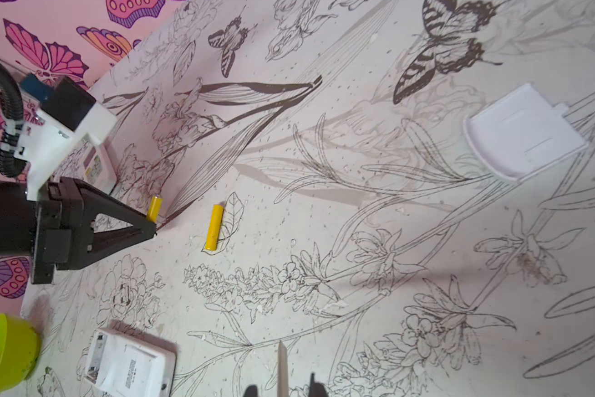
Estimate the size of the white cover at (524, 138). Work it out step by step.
True size ≈ 4.8 cm
Edges: (501, 98), (543, 169)
Apparent size = sqrt((543 - 501)^2 + (169 - 98)^2) = 82 px
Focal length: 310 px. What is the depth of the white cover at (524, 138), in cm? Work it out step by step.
Distance = focal length * true size / apparent size = 310 * 4.8 / 82 = 18.1 cm
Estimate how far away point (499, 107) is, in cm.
18.7
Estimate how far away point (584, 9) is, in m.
0.176
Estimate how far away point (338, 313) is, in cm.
21.6
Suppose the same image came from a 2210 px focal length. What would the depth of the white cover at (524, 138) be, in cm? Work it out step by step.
Distance = focal length * true size / apparent size = 2210 * 4.8 / 82 = 129.4 cm
